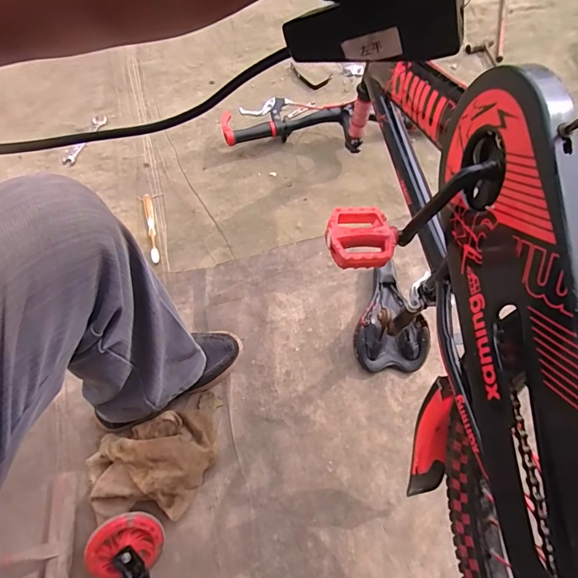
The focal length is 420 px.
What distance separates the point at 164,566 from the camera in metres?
0.66

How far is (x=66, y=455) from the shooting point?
2.331 feet

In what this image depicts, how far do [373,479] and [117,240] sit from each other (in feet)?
1.86

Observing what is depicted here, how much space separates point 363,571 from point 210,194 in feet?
2.51

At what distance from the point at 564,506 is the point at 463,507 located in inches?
9.34

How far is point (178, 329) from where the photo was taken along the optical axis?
59.6cm

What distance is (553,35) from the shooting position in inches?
42.11

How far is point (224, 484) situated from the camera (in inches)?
27.57

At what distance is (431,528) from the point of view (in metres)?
0.68

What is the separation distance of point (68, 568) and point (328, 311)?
0.59m

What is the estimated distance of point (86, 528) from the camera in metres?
0.65

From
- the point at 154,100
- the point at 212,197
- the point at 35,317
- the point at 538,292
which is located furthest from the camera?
the point at 154,100

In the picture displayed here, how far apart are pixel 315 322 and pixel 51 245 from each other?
1.773 feet

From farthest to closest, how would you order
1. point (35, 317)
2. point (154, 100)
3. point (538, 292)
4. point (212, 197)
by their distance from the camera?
point (154, 100)
point (212, 197)
point (35, 317)
point (538, 292)

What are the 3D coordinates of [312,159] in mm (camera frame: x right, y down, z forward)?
(53, -295, 946)

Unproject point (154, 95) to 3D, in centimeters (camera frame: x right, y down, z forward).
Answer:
(-32.6, -47.0, 100.8)

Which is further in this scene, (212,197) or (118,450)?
(212,197)

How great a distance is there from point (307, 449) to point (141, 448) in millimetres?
275

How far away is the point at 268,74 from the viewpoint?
1.04 m

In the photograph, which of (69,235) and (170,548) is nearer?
(69,235)

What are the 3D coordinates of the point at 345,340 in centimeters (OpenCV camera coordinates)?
(10.8, 9.7, 79.4)

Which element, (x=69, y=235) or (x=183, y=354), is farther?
(x=183, y=354)

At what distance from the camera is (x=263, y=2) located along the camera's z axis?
105.8cm
